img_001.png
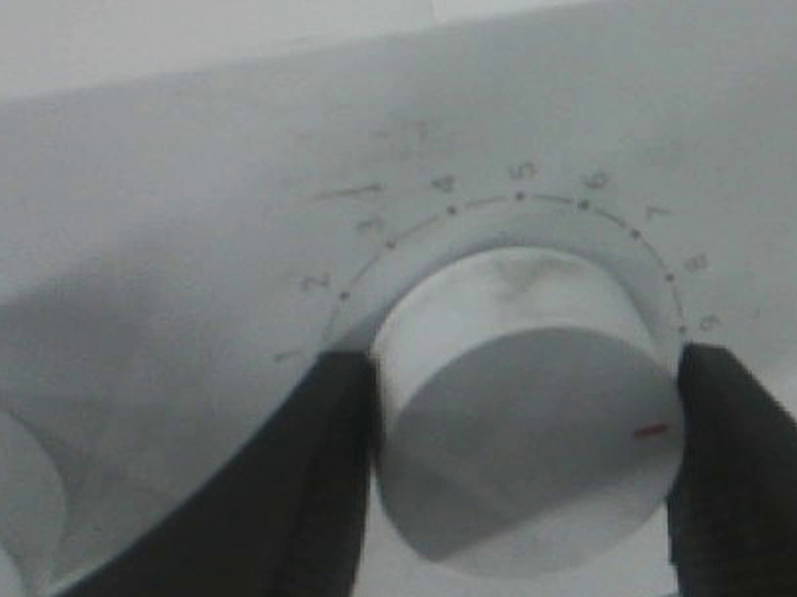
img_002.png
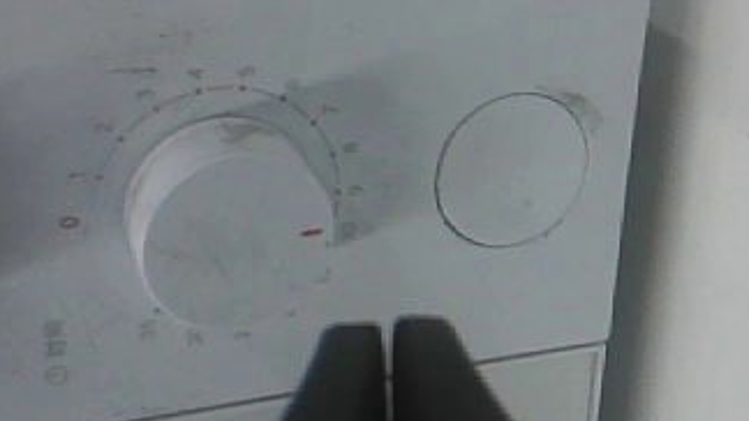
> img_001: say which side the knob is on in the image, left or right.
right
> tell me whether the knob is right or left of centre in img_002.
left
